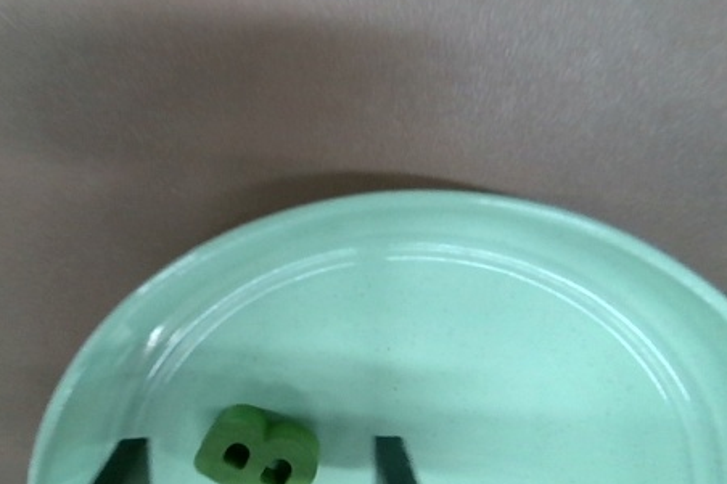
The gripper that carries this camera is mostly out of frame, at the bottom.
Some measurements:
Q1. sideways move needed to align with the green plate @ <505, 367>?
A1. Maybe 64 millimetres right.

